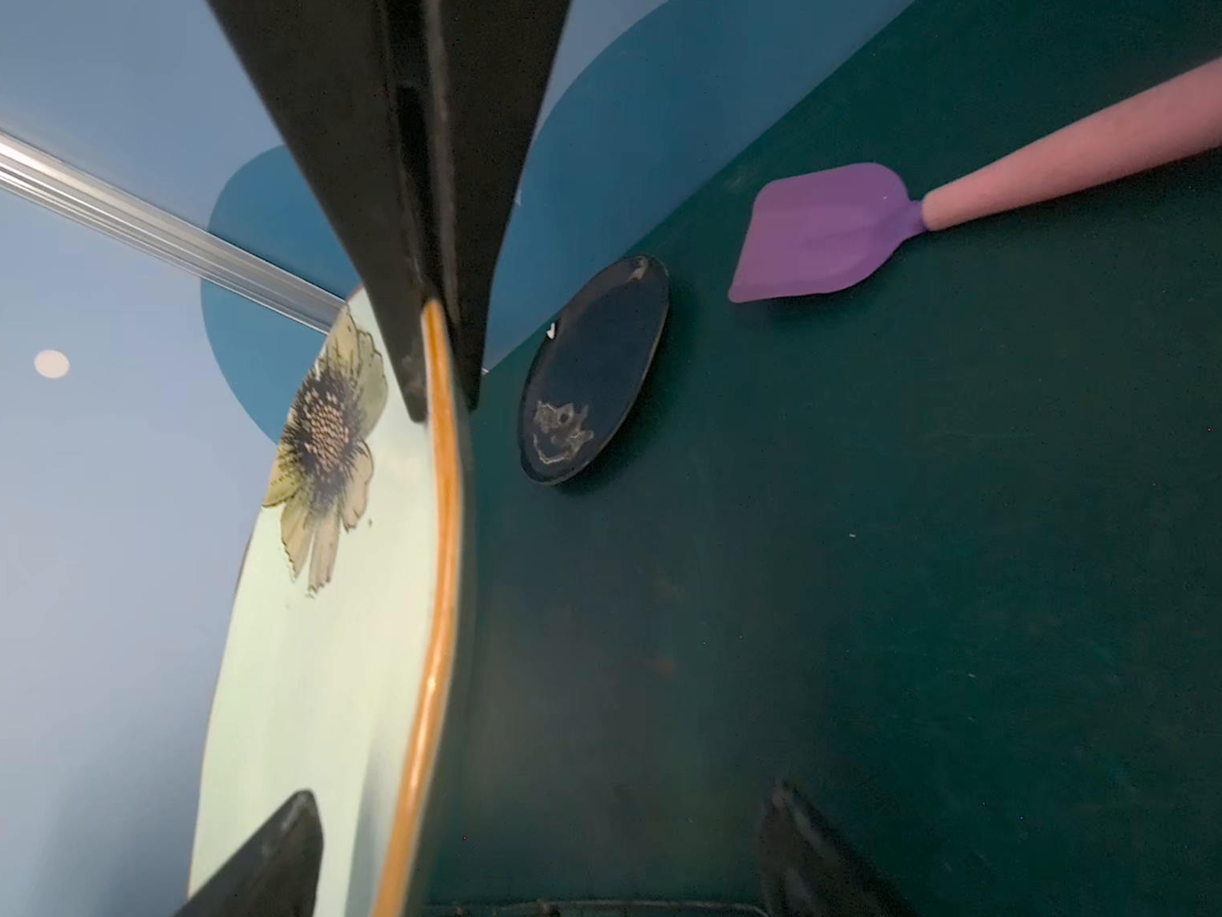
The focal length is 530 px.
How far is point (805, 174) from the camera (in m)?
0.34
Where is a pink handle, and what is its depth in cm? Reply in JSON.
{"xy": [1099, 157], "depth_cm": 20.6}
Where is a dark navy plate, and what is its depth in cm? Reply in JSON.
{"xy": [594, 357], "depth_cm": 45.5}
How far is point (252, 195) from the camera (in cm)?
53.6
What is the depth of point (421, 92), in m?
0.07
